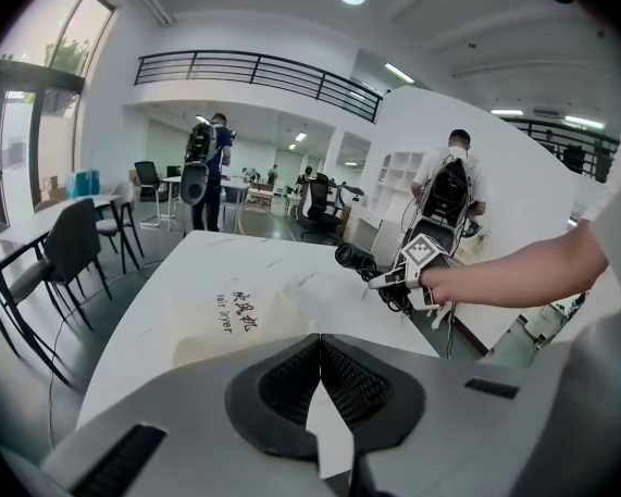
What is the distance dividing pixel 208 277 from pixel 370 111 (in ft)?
16.300

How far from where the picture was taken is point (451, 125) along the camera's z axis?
5.231 ft

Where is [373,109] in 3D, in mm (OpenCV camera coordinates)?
(1562, -3582, 3317)

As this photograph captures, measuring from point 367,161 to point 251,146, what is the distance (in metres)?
3.623

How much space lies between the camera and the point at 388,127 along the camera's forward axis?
290.8 centimetres

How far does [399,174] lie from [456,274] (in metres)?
2.806

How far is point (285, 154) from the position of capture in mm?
4959

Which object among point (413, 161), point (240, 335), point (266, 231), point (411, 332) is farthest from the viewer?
point (266, 231)

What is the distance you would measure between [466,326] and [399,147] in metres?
3.155

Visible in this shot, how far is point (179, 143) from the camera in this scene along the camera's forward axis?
4225 millimetres

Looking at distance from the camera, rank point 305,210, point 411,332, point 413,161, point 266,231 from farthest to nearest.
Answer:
point 305,210 → point 266,231 → point 413,161 → point 411,332

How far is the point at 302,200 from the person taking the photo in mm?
3515

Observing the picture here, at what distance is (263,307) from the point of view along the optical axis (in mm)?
272

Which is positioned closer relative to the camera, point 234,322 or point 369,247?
point 234,322

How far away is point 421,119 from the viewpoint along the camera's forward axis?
210.5 cm

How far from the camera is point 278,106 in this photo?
2.950 meters

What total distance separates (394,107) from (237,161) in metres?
4.673

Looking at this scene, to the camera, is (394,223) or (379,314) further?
(394,223)

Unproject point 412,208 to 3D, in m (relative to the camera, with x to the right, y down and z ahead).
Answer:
(1.572, -0.633, 2.252)

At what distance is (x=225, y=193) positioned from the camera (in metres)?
2.270

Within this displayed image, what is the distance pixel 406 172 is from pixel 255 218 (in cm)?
299.5

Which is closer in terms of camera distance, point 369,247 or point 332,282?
point 332,282

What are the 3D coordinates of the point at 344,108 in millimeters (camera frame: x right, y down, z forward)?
(763, -3363, 3205)
